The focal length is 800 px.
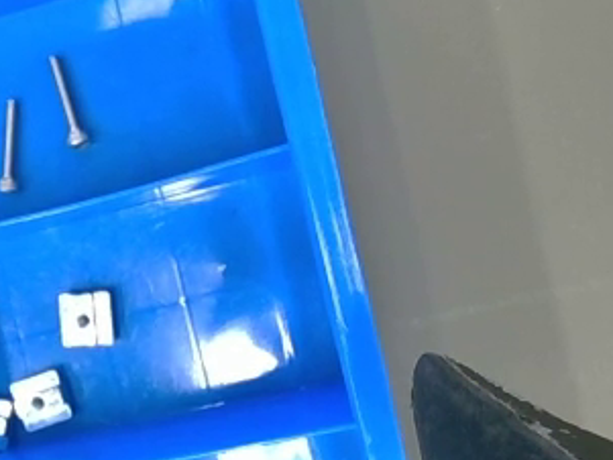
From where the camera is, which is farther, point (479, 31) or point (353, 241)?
point (479, 31)

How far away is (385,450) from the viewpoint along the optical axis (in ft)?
0.681

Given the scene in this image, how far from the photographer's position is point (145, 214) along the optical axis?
0.958 ft

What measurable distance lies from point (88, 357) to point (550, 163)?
180mm

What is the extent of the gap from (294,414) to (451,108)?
0.388ft

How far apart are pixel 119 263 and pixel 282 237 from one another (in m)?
0.062

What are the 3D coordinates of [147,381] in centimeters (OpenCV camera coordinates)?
(-6.0, 5.7, 29.3)

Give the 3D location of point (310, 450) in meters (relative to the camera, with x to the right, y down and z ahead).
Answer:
(0.001, 0.080, 0.290)

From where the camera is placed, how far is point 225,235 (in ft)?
0.951

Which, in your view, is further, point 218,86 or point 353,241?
point 218,86

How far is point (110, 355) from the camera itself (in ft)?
0.965

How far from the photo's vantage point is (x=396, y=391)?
0.290 metres

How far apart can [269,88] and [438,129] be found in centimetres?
6.1

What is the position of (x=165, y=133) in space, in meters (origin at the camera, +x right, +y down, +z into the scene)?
(-0.052, -0.035, 0.290)

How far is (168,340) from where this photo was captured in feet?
0.959

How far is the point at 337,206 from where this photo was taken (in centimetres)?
20.7

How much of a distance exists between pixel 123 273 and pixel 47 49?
89 millimetres

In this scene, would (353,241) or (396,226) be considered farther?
(396,226)

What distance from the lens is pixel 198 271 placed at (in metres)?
0.291

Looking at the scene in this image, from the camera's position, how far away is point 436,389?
139mm

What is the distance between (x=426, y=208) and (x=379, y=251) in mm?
22
